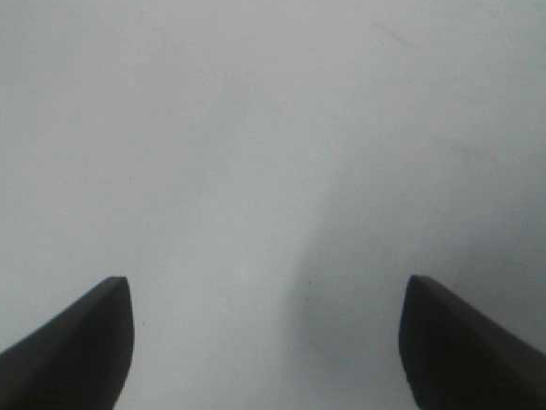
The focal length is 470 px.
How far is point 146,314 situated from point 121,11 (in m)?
0.163

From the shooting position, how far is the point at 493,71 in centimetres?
21.6

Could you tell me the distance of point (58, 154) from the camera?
9.94 inches

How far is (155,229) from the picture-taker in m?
0.235

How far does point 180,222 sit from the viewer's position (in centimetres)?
23.3

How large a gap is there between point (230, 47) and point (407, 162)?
107 millimetres

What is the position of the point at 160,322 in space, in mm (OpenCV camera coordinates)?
(-54, 56, 228)

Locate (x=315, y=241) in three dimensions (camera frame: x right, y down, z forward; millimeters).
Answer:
(20, 17, 220)

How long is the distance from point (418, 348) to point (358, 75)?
0.151 meters

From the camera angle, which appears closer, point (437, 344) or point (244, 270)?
point (437, 344)

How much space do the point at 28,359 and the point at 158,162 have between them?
170 mm

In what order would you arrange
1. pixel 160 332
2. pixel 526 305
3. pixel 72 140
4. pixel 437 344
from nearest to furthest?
pixel 437 344 → pixel 526 305 → pixel 160 332 → pixel 72 140

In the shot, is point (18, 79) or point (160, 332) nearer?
point (160, 332)

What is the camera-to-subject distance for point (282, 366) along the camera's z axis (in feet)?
0.705

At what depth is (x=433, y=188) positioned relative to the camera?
0.701 feet

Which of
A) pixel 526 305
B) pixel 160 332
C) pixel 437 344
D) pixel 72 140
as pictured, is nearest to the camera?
pixel 437 344

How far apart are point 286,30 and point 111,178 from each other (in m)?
0.118

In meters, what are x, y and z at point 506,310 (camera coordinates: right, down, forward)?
(0.097, 0.044, 0.202)

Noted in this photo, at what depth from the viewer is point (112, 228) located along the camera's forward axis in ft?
0.788

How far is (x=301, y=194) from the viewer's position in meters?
0.224

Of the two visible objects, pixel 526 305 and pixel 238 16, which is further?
pixel 238 16

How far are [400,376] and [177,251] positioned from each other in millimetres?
116

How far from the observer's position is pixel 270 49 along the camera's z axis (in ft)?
0.780
